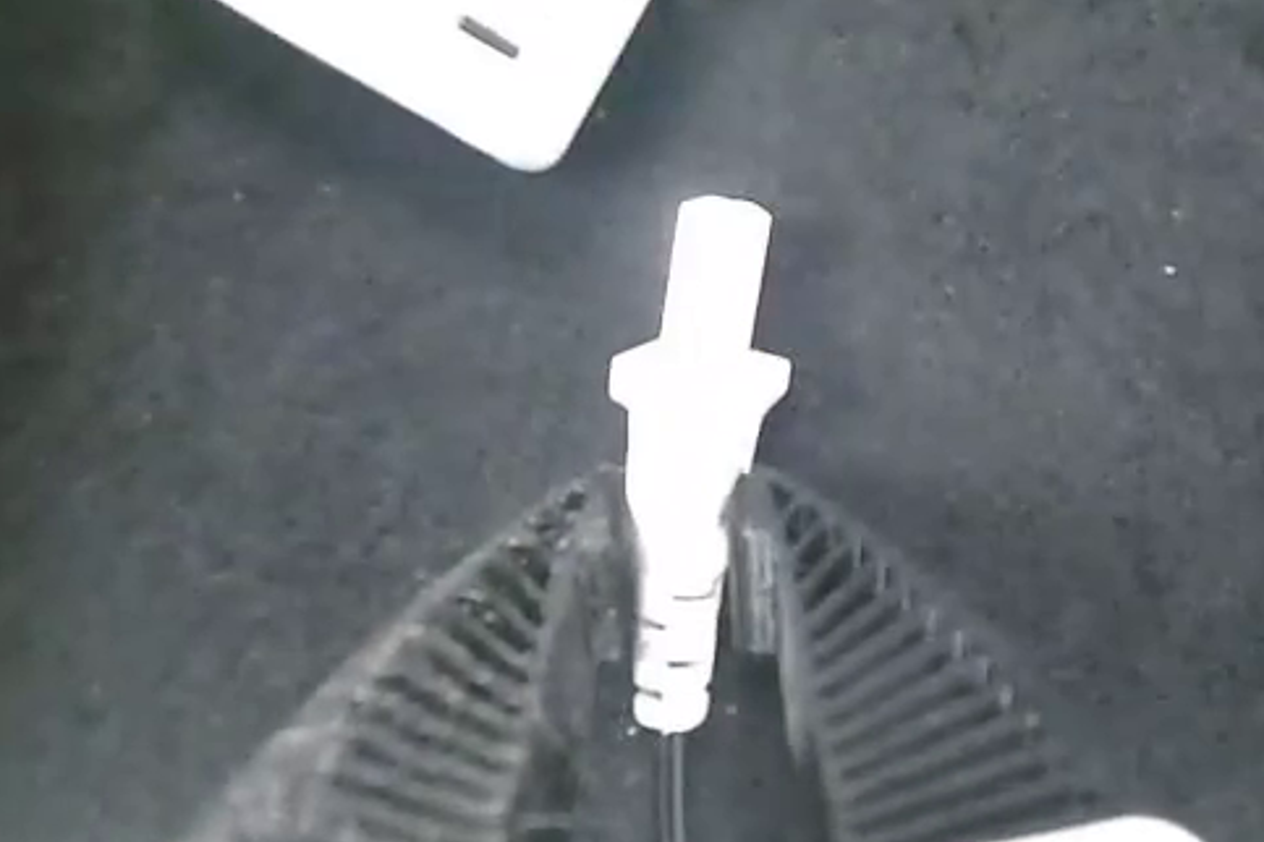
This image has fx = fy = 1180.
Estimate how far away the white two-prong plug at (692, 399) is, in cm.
11.8
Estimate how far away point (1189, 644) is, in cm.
13.2
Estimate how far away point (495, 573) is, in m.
0.11
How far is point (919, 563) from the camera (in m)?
0.13
